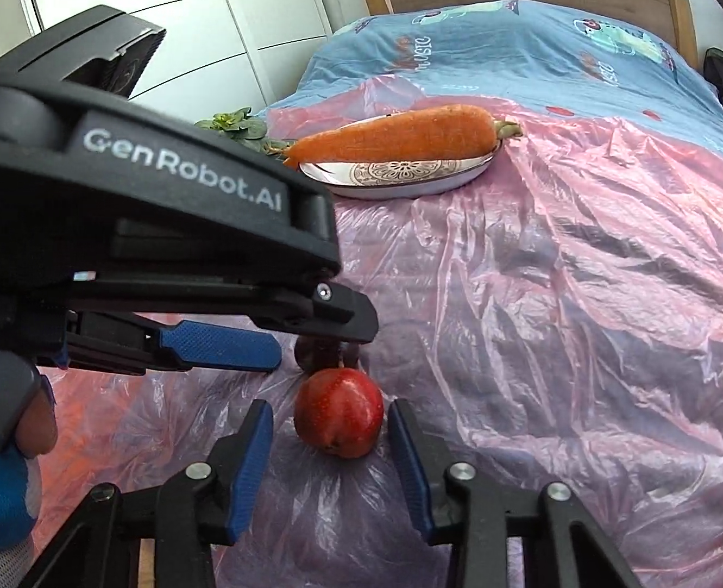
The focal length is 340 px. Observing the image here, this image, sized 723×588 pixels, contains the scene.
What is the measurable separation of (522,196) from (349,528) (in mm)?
207

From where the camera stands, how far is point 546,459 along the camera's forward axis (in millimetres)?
91

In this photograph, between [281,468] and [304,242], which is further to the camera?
[281,468]

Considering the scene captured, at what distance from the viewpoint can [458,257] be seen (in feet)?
0.557

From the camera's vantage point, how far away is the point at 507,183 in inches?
8.46

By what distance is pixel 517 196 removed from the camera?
197mm

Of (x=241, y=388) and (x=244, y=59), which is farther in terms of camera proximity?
(x=244, y=59)

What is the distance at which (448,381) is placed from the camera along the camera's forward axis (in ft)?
0.400

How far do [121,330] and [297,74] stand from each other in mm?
1522

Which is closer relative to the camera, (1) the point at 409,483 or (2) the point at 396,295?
(1) the point at 409,483

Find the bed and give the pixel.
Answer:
(529, 49)

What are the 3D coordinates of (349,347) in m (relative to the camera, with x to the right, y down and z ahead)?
(-0.005, 0.023, 0.143)

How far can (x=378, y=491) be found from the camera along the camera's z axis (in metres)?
0.101

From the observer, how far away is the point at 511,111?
0.300 meters

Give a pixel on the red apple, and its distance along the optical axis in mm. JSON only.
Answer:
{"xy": [339, 409], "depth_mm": 104}

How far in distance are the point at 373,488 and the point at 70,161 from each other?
4.76 inches

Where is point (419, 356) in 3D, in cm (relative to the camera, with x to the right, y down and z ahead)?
(2.4, 2.5, 13.3)

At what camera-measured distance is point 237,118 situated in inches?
12.90

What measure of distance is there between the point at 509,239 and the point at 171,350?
0.564 feet
